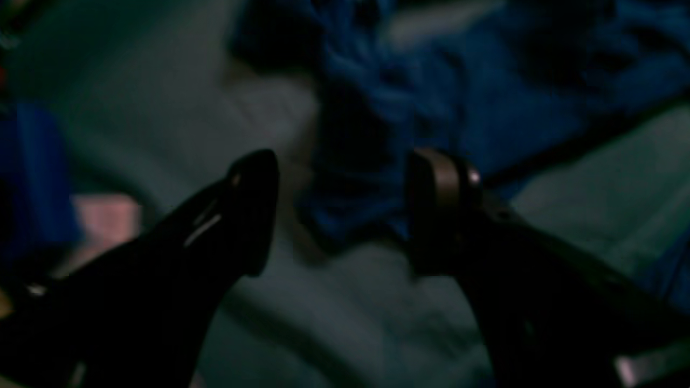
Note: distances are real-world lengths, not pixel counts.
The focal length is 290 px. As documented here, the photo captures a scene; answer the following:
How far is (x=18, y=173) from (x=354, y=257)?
10.17 inches

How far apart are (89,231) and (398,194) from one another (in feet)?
0.849

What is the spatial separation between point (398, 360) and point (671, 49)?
0.342m

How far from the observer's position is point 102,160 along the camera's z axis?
0.823 feet

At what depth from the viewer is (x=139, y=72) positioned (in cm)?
26.1

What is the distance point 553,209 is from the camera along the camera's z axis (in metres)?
0.234

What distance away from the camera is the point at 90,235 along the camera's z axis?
0.791 feet

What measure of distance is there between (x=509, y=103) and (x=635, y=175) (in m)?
0.116

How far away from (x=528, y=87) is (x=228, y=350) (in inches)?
12.83

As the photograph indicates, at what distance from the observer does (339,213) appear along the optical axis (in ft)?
0.783

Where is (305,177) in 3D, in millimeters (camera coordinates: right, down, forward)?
(-38, -16, 243)

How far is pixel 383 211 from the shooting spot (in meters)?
0.237

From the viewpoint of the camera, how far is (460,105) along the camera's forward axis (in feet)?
0.805

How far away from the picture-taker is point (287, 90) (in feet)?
0.826

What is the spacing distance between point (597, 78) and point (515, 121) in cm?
7.8

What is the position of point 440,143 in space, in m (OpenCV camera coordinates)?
(0.074, -0.044, 0.242)

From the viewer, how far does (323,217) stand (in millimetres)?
239

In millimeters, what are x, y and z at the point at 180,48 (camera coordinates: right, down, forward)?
(-153, -134, 262)
